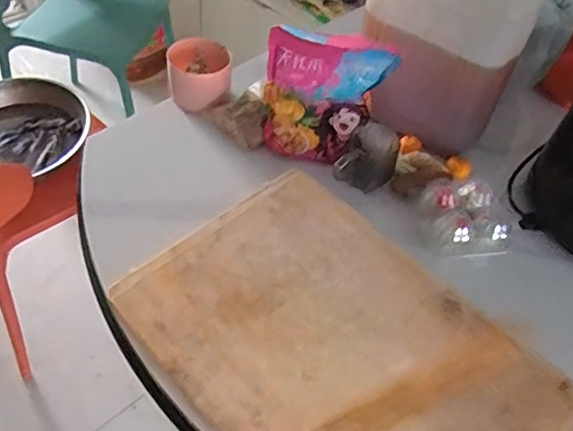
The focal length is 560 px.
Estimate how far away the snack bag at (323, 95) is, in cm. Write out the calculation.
Opposite edges: (266, 63), (399, 63)
Real span ≈ 19.0 cm
Span in pixels = 399 - 266 = 133 px
Depth = focal length × real span / span in pixels = 560 × 19.0 / 133 = 80.0 cm
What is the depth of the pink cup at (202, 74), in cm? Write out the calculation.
Opposite edges: (196, 36), (196, 111)
Real span ≈ 12.4 cm
Span in pixels = 111 - 36 = 75 px
Depth = focal length × real span / span in pixels = 560 × 12.4 / 75 = 92.6 cm
